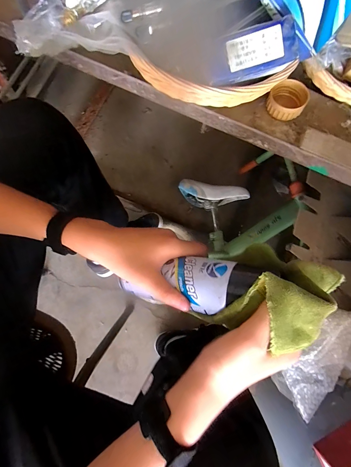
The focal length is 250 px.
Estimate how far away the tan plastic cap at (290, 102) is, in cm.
30.9
